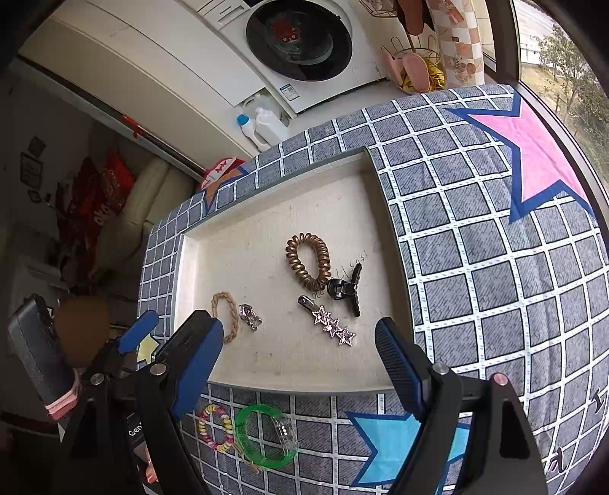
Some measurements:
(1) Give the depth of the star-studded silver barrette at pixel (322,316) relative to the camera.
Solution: 19.8 centimetres
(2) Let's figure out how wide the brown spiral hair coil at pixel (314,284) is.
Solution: 3.8 centimetres
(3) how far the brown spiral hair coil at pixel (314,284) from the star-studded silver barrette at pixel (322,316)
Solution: 3.0 centimetres
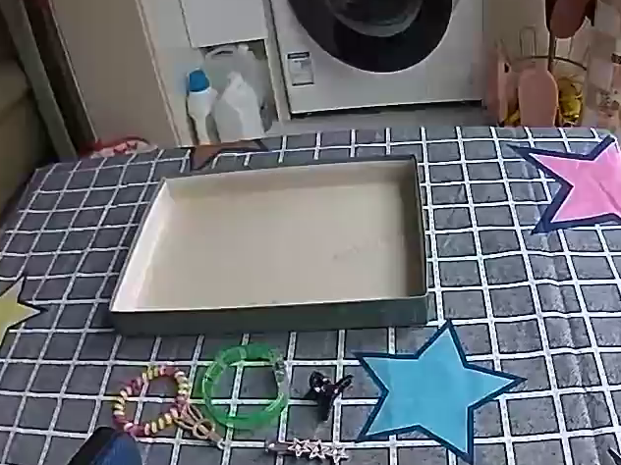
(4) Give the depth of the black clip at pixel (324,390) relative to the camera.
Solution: 47.7 centimetres
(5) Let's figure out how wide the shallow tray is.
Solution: 30.5 centimetres
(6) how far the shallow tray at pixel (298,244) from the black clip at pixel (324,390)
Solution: 18.0 centimetres
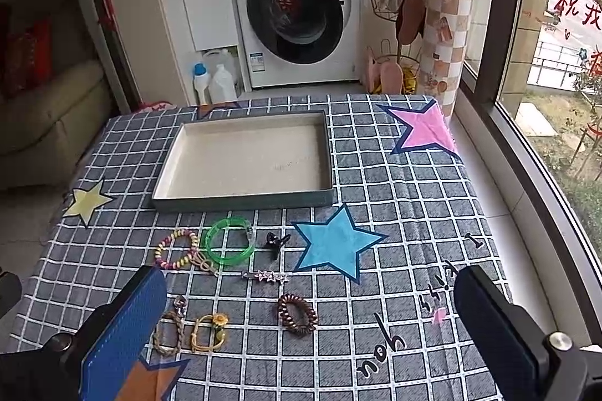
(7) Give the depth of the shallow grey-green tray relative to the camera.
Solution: 60.5 centimetres
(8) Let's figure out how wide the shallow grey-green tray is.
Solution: 30.5 centimetres
